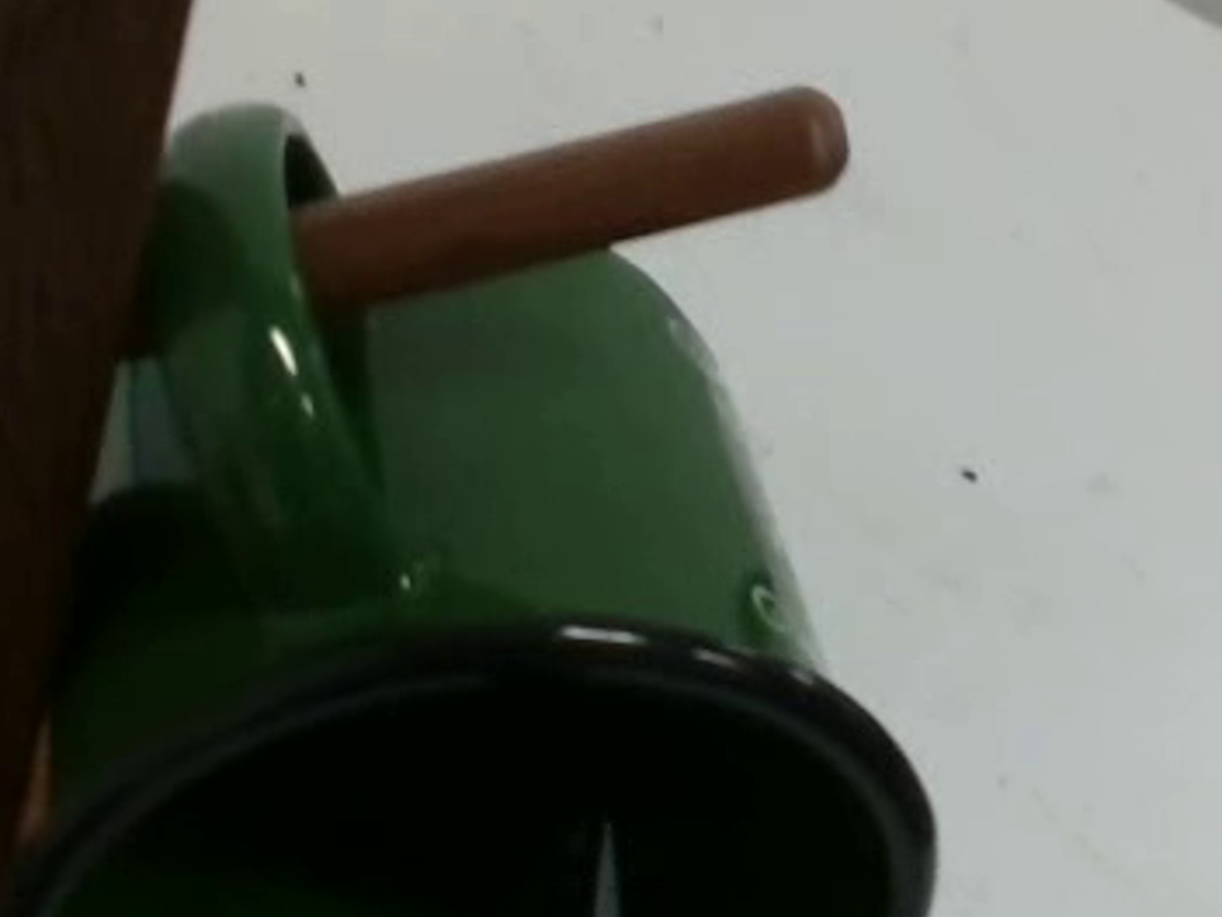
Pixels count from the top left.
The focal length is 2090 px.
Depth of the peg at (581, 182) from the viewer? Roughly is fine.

Maybe 0.18 metres.

